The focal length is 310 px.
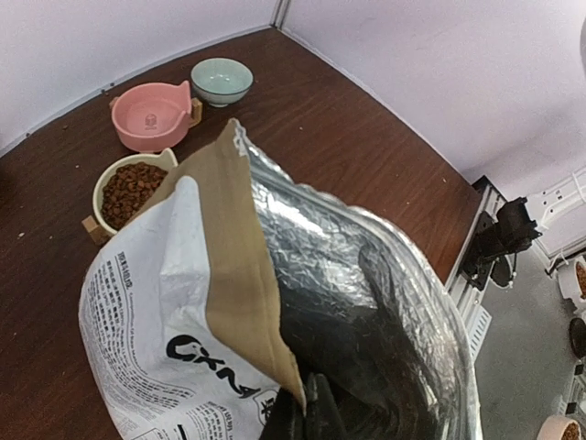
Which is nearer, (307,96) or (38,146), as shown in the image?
(38,146)

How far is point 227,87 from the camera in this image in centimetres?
51.6

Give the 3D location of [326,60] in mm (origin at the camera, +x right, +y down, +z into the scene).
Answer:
(66, -435, 717)

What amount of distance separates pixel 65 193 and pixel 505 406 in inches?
32.69

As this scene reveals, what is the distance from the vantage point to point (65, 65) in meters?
0.38

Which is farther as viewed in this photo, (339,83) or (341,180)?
(339,83)

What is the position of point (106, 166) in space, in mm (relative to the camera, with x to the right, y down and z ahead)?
(-303, -97, 408)

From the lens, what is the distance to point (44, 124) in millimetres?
405

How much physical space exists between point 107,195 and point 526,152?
82.5 cm

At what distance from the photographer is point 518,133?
22.04 inches

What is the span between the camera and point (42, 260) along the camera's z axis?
31.8 cm

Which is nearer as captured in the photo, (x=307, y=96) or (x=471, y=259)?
(x=471, y=259)

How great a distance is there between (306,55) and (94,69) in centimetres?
49.4

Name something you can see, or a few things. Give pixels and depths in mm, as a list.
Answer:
- cream bowl (97, 188): 336 mm

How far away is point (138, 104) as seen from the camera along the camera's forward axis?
1.432ft

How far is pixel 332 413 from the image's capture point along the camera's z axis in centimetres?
6.8

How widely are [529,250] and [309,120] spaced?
24.41 inches

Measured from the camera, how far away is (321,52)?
0.75 meters
